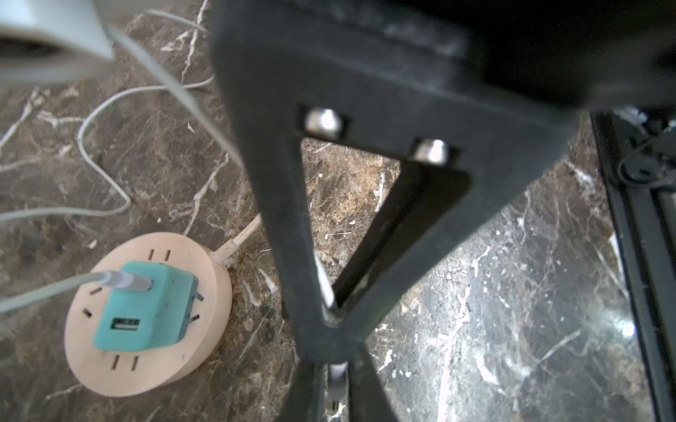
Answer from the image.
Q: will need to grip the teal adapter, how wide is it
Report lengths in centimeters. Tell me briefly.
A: Around 4.6cm, I'd say.
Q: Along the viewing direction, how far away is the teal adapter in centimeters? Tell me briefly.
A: Approximately 11.8cm.
